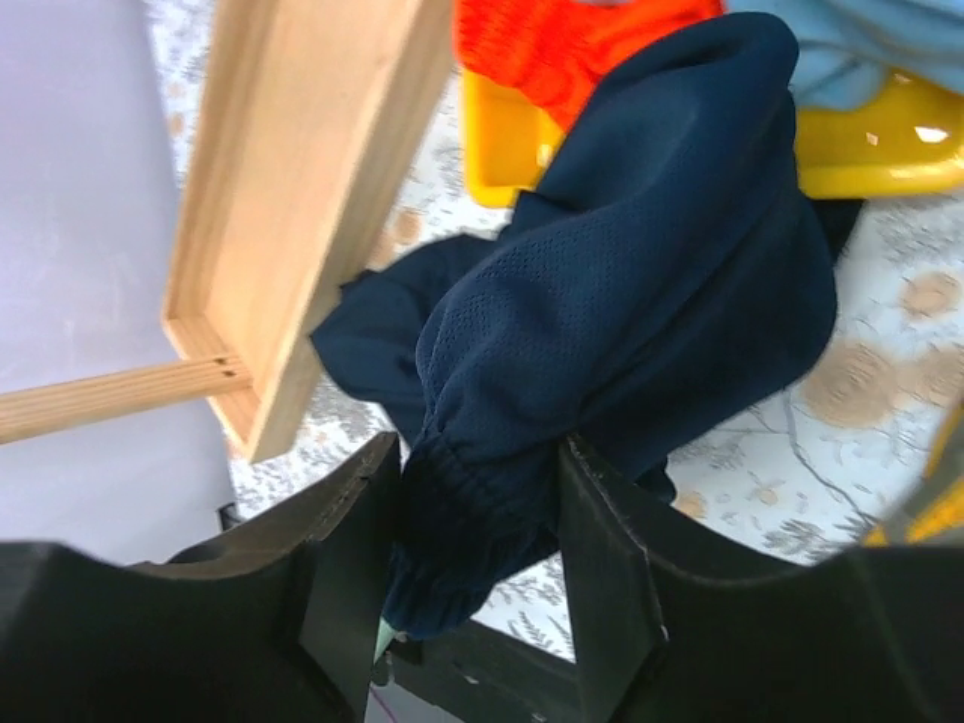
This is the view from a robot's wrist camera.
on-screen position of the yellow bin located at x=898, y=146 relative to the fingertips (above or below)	above
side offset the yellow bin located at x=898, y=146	18.6 cm right
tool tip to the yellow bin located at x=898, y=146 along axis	16.3 cm
